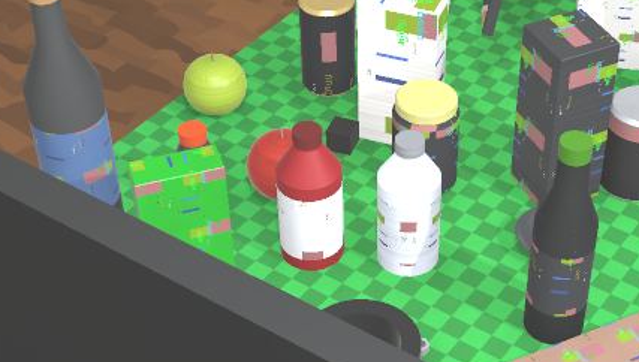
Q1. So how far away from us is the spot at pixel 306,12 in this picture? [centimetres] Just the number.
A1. 151

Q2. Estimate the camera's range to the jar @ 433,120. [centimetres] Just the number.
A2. 135

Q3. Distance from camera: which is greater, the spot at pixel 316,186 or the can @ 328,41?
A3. can @ 328,41

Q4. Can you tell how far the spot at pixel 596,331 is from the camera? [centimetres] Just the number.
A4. 124

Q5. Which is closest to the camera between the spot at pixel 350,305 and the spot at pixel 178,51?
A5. spot at pixel 350,305

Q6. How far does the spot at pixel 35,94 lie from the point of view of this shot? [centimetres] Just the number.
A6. 127

